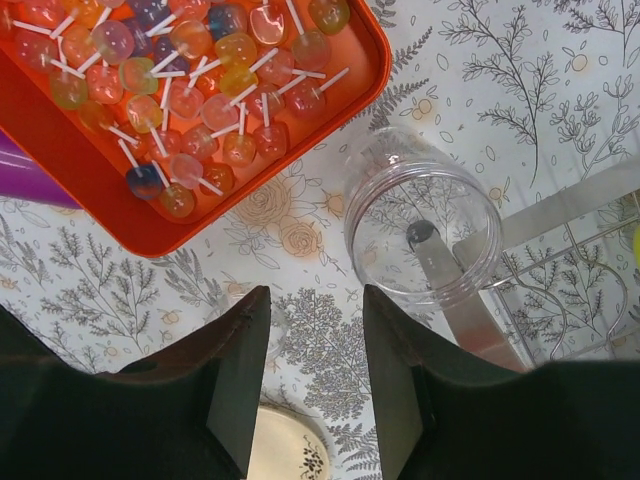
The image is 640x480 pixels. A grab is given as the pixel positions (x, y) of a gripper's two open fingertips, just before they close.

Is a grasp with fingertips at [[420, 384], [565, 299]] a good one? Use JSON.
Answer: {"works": false, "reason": "slips"}

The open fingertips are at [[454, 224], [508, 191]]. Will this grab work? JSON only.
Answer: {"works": true}

